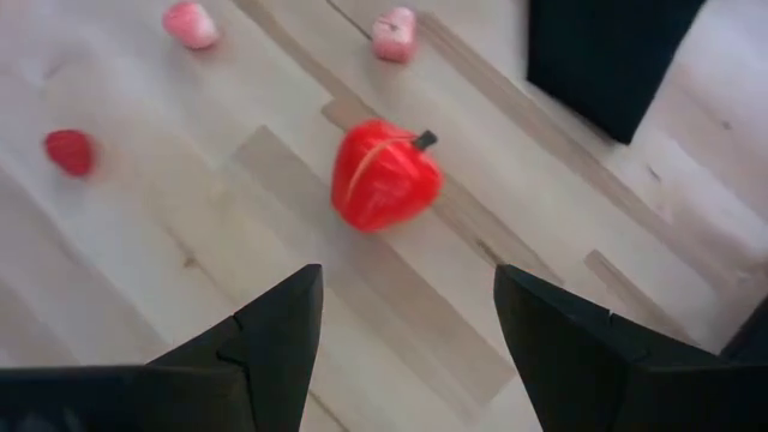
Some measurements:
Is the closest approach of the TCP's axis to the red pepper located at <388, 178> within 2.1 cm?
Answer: yep
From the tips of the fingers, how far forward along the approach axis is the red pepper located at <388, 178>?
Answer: 9.2 cm
